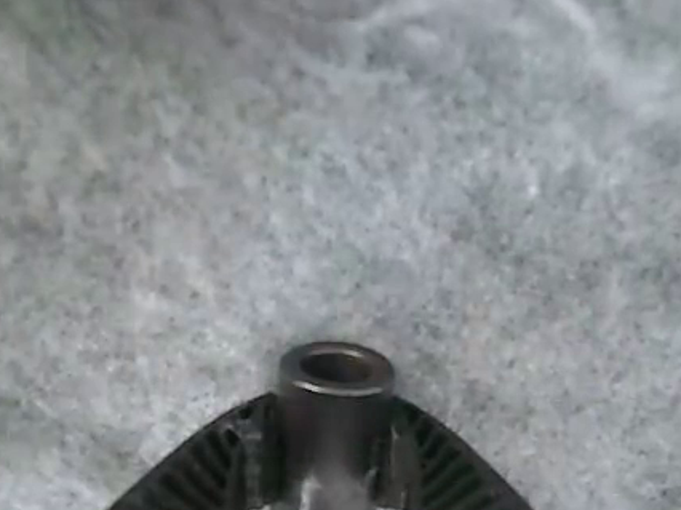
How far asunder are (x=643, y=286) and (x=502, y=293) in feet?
0.076

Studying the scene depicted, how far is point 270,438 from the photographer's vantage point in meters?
0.112

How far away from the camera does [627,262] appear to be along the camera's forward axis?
4.55 inches

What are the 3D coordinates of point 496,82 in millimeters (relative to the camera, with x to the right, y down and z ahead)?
(23, -26, 108)

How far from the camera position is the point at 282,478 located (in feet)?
0.373

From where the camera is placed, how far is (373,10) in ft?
0.347

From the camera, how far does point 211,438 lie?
109mm

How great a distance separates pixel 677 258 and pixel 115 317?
0.302 ft

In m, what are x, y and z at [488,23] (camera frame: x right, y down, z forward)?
(0.021, -0.033, 0.106)

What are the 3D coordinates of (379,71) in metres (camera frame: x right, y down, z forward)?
(0.006, -0.027, 0.108)

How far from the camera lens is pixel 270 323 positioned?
0.120 m

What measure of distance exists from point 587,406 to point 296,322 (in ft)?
0.173

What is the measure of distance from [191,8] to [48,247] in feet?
0.141

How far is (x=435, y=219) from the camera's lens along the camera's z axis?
0.375 feet

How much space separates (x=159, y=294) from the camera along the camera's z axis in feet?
0.389

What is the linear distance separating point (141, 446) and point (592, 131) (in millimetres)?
91

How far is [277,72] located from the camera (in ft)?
0.356

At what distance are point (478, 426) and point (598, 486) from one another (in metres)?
0.026
